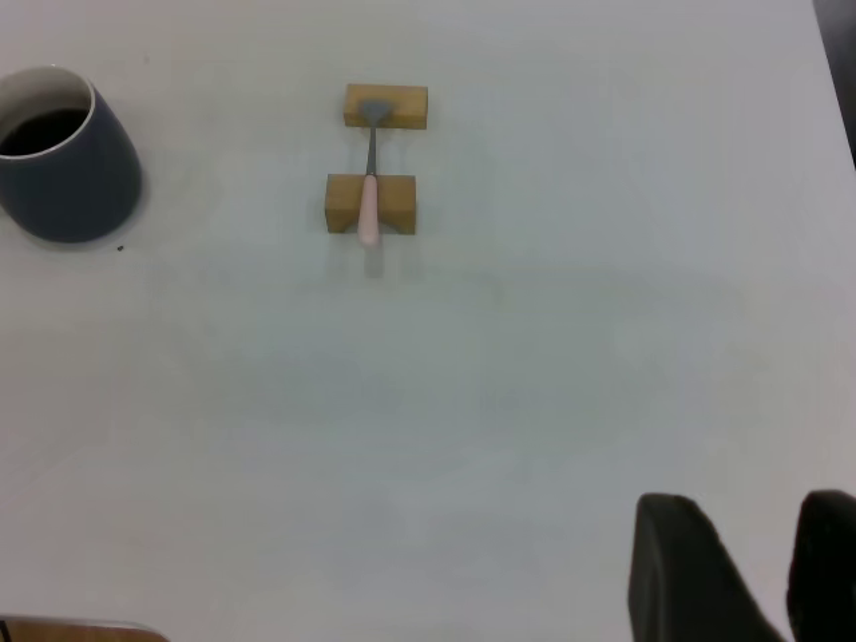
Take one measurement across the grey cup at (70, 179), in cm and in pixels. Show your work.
True size ~ 11.2 cm
Edges: (70, 71), (70, 241)
Apparent size = 241 - 71 = 170 px
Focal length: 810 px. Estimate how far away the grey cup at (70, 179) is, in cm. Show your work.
Distance = focal length * true size / apparent size = 810 * 11.2 / 170 = 53.4 cm
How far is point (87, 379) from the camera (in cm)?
51.3
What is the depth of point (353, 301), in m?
0.544
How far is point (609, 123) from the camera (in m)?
0.625
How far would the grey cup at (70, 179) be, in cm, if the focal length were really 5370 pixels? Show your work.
Distance = focal length * true size / apparent size = 5370 * 11.2 / 170 = 353.8 cm
